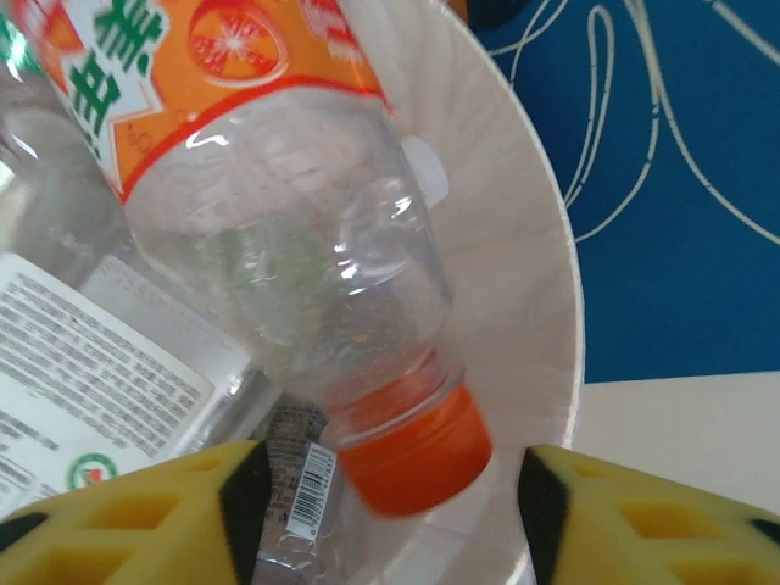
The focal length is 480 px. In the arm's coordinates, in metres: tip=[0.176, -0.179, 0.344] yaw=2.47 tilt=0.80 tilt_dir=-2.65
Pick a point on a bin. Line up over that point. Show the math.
Bin: at (536, 280)
Where the gripper would land: (300, 440)
Error right in the image: about 0.082 m
Error up in the image: about 0.061 m
Image right, in the arm's axes = (cos(yaw), sin(yaw)) = (cos(2.47), sin(2.47)) = (-0.783, 0.622)
Image up, in the arm's axes = (-sin(yaw), cos(yaw)) = (-0.622, -0.783)
Move = error right * image right + error up * image up = 0.082 * (-0.783, 0.622) + 0.061 * (-0.622, -0.783) = (-0.102, 0.003) m
Goal = tip + move = (0.176, -0.179) + (-0.102, 0.003) = (0.074, -0.176) m
Distance to move = sqrt((-0.102)^2 + 0.003^2) = 0.102 m
Lined up before the move (within 0.02 m)? 0.102 >= 0.02, so no
